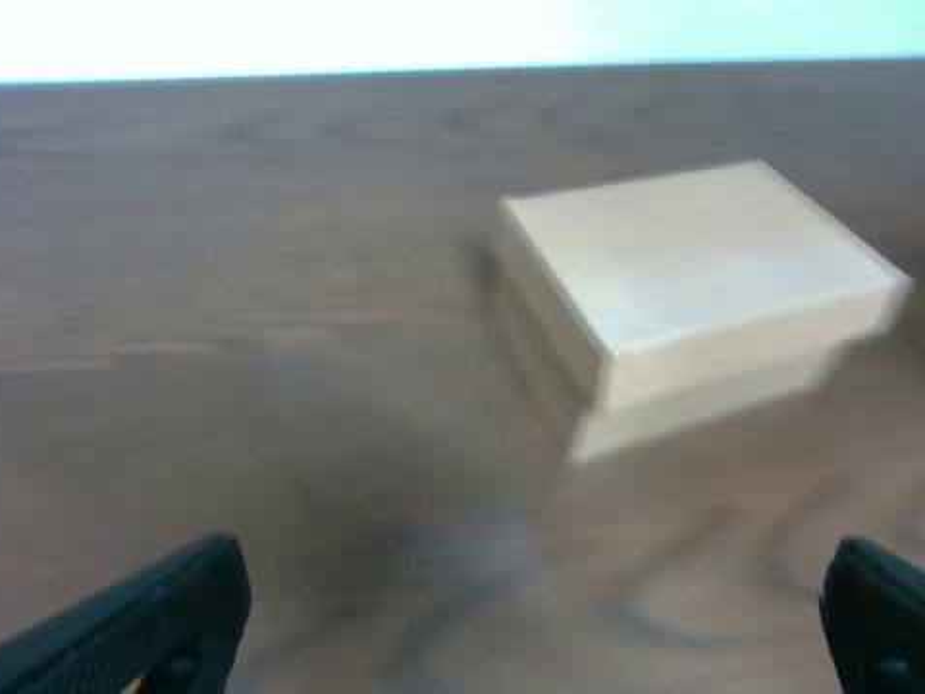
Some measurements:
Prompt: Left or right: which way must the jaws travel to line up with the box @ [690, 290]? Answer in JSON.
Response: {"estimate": "right"}

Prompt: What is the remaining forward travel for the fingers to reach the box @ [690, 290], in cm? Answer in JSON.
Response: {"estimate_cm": 23.6}

